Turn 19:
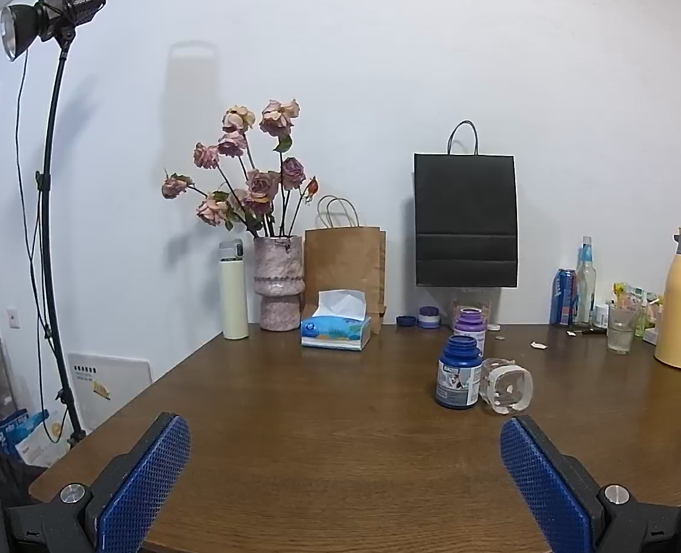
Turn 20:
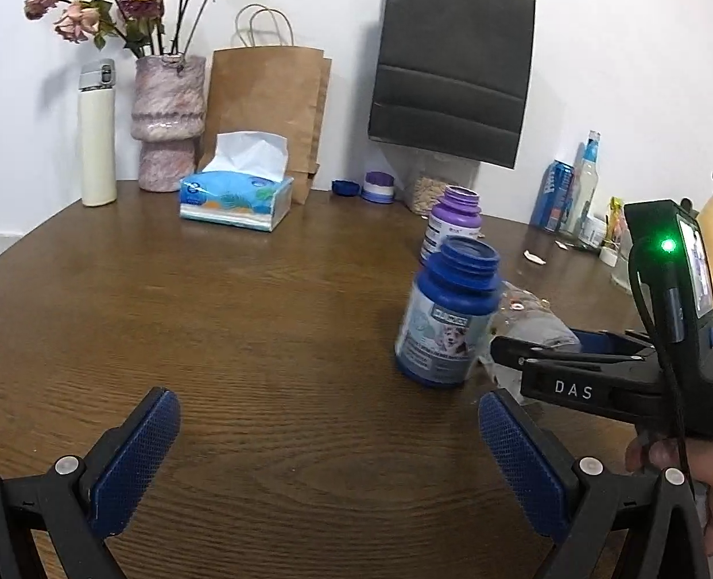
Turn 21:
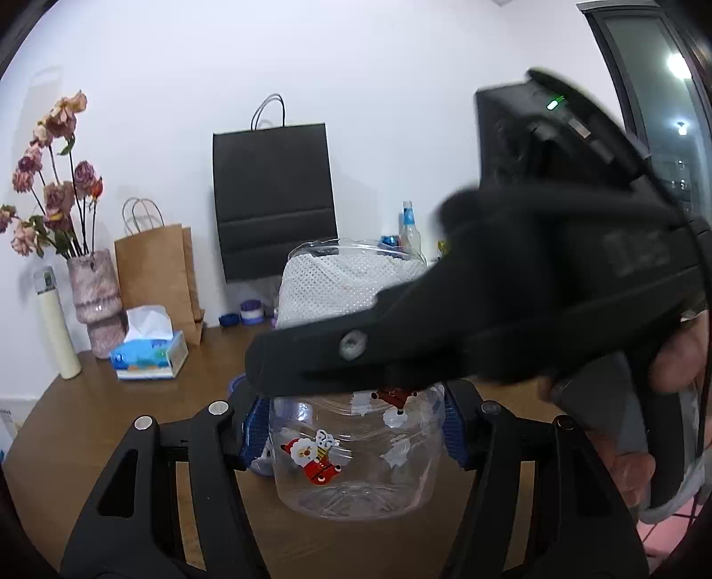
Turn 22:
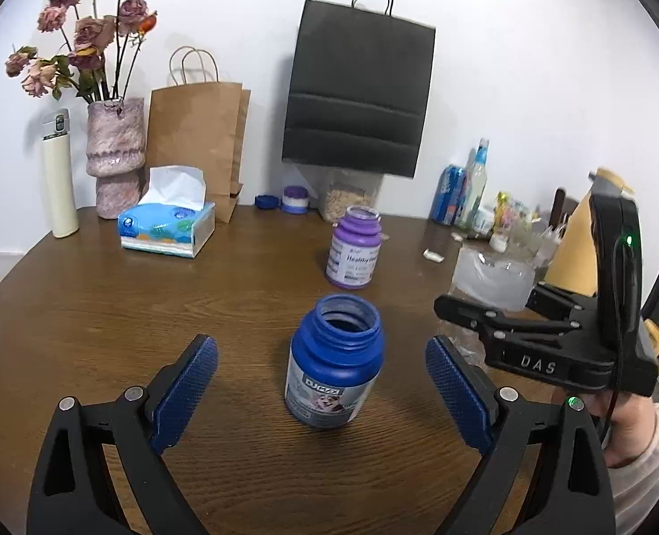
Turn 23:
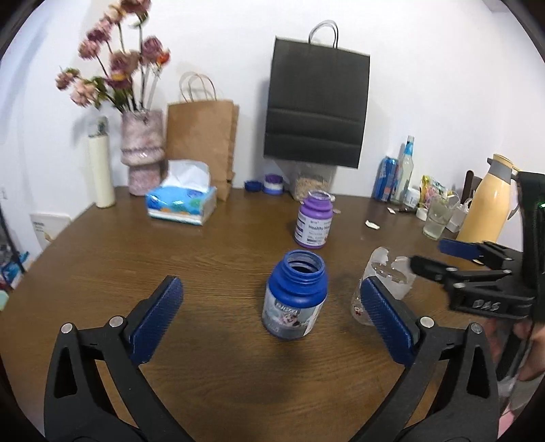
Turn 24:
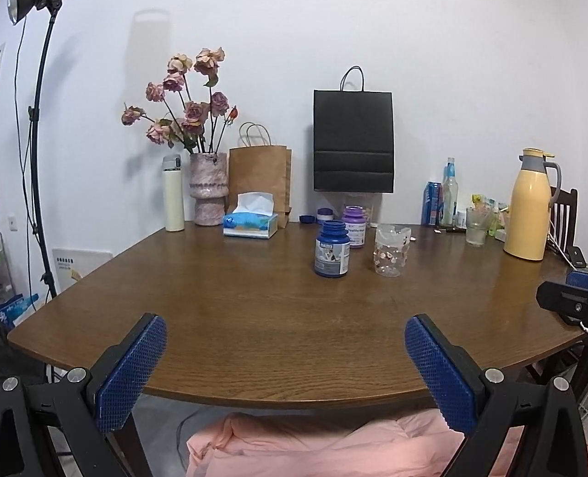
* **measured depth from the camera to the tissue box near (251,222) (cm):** 74.4
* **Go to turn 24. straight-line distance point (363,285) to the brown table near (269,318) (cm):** 19.3
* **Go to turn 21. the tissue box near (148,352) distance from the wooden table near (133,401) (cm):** 9.2
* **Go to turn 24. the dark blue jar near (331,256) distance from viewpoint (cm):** 49.7
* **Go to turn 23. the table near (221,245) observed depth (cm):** 36.5
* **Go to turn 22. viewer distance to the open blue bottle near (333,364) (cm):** 15.1
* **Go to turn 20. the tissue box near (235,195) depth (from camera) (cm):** 40.6
